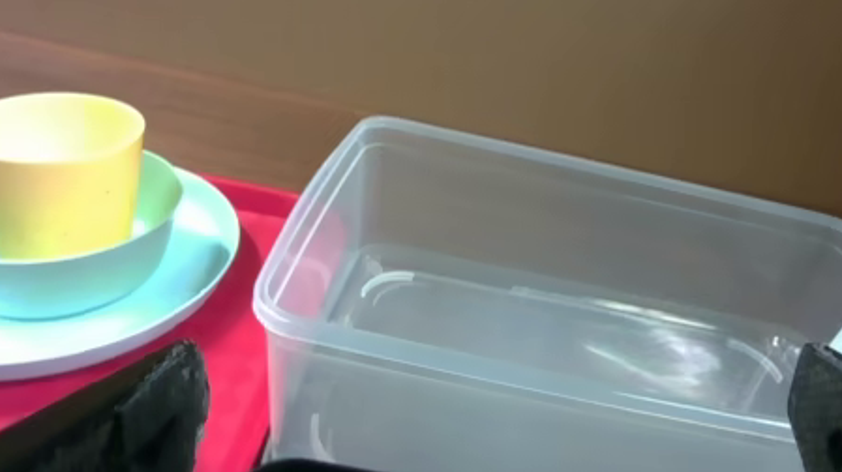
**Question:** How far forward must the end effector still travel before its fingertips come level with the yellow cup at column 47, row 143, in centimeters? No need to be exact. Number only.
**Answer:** 21

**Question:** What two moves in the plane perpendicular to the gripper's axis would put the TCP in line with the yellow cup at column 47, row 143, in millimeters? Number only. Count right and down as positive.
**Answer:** (-233, 55)

